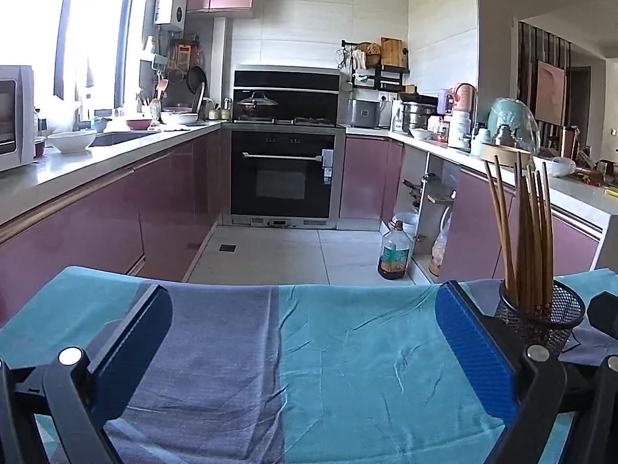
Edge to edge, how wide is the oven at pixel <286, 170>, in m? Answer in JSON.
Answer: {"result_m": 0.810}
